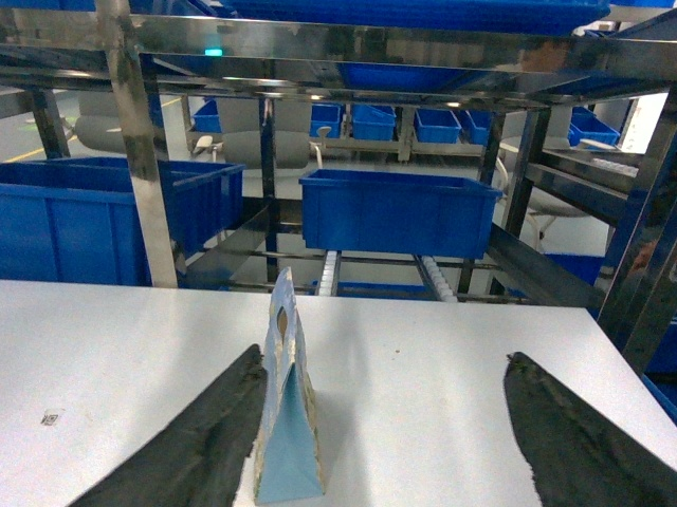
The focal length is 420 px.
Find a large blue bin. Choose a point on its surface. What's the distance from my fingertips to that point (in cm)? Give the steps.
Where the fingertips would meet: pixel (384, 359), depth ≈ 10.1 cm
Large blue bin: pixel (363, 211), depth ≈ 99.5 cm
Forward = object depth - fingertip depth = 99.5 - 10.1 = 89.4 cm
Right of the fingertips ≈ 2.9 cm
Down from the fingertips ≈ -14.7 cm
Distance = √(forward² + right² + down²) = √(89.4² + 2.9² + (-14.7)²) = 90.6 cm
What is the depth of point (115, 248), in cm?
66.8
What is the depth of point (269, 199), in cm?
125.3
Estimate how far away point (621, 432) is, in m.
0.074
